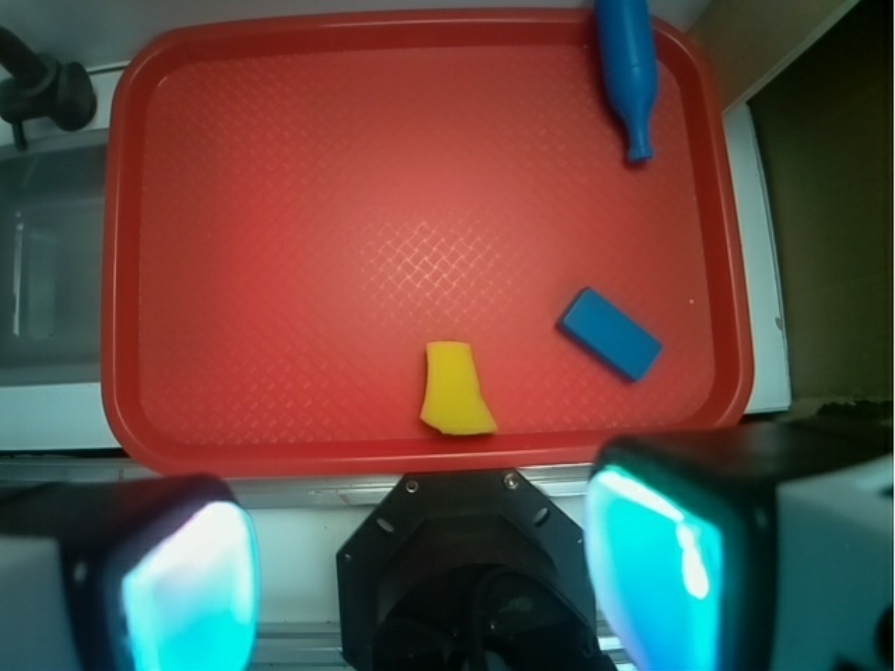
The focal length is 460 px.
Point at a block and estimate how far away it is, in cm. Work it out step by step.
Pixel: (610, 333)
Opposite edges: (571, 304), (652, 366)
Span in the image = √((652 − 571)² + (366 − 304)²) = 102 px
True span ≈ 6.8 cm
Distance from the camera = focal length × true span / span in the image = 460 × 6.8 / 102 = 30.7 cm
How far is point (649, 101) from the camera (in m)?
0.30
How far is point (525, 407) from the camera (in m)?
0.30
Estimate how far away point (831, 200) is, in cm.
27.5
